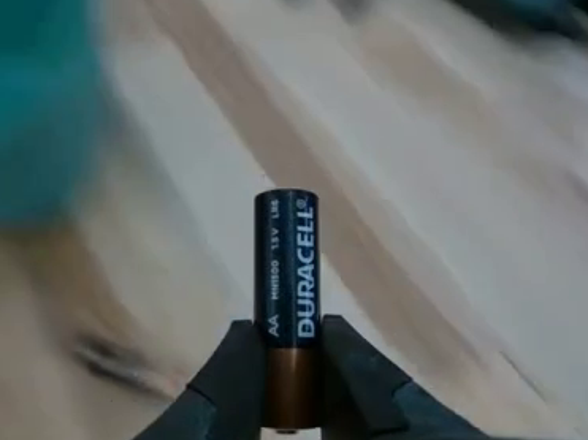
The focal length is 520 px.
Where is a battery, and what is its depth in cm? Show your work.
Position in the image: (286, 274)
Edges: (285, 189), (289, 431)
Size in the image = √((289 − 285)² + (431 − 189)²) = 242 px
True size ≈ 4.7 cm
Distance = focal length × true size / size in the image = 520 × 4.7 / 242 = 10.1 cm
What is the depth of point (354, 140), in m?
0.274
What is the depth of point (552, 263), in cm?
22.4
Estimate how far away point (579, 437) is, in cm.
18.6
